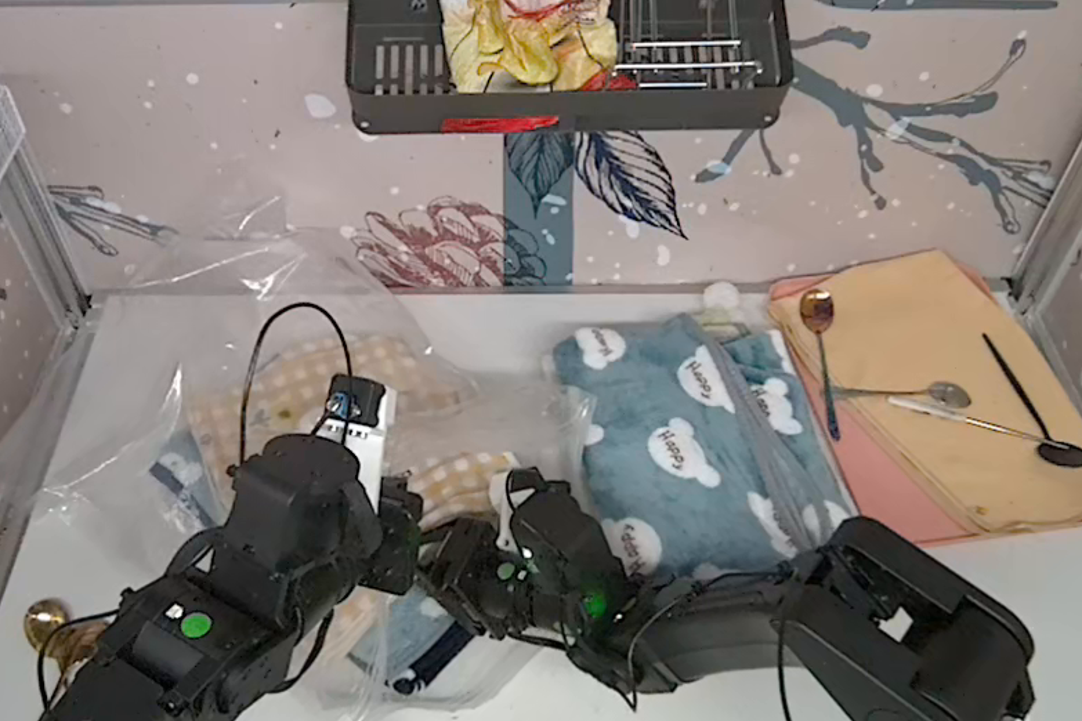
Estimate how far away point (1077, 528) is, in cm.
100.8
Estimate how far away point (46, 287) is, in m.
1.226
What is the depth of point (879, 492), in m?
1.043
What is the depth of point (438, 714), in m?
0.881
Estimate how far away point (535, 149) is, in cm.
115.8
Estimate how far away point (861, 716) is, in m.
0.549
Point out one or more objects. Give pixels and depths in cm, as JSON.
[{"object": "beige folded cloth", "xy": [940, 363], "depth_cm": 116.0}, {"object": "rainbow metallic spoon", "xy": [817, 308], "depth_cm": 118.7}, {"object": "black spoon", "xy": [1050, 450], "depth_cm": 106.6}, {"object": "silver spoon", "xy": [950, 394], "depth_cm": 112.6}]
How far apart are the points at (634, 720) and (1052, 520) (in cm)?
47.8
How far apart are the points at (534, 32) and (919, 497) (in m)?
0.611
